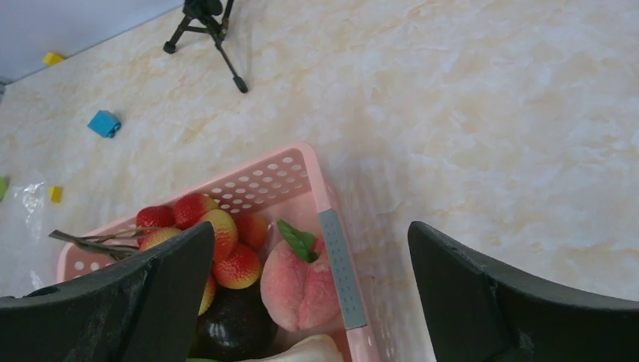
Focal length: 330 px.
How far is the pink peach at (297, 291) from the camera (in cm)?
25.1
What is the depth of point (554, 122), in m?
0.270
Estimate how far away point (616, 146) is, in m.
0.247
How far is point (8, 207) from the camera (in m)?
0.557
